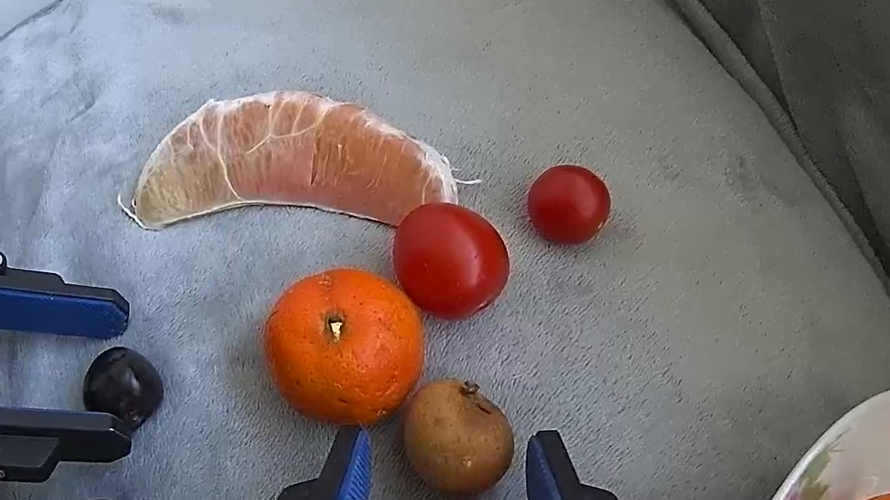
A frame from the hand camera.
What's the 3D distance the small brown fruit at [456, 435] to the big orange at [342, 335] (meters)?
0.035

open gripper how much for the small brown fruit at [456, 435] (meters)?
0.028

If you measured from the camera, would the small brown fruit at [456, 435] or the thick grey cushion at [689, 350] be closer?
small brown fruit

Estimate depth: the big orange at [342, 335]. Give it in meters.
0.119

